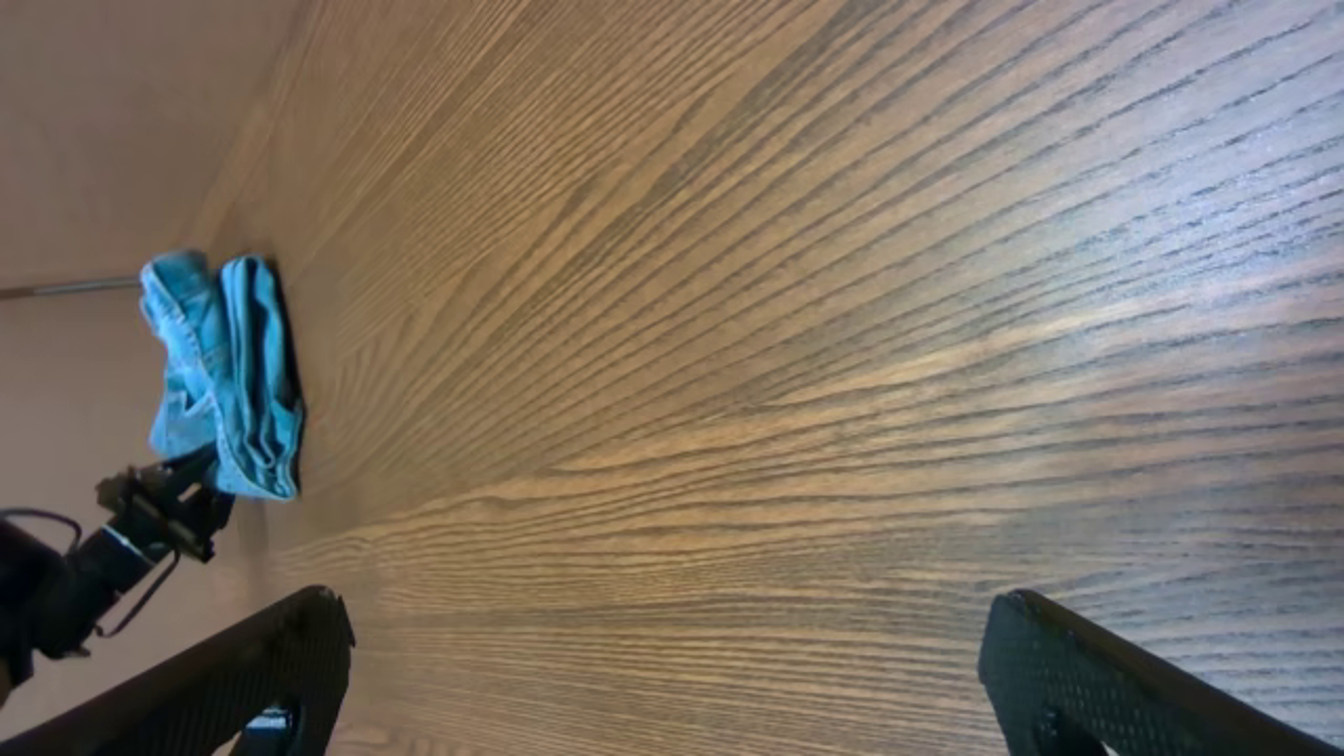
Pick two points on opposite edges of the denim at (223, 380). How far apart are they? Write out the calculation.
Physical size ≈ 19.6 cm
Endpoints: (217, 279), (231, 493)
Size in the image = √((231 − 217)² + (493 − 279)²) = 214 px
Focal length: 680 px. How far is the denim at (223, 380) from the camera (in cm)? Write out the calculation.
Depth = focal length × physical size ÷ size in the image = 680 × 19.6 ÷ 214 = 62.3 cm
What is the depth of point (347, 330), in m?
0.500
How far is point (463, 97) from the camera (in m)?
0.367
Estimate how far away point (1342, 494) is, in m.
0.153
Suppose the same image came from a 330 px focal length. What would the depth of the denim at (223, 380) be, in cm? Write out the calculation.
Depth = focal length × physical size ÷ size in the image = 330 × 19.6 ÷ 214 = 30.2 cm
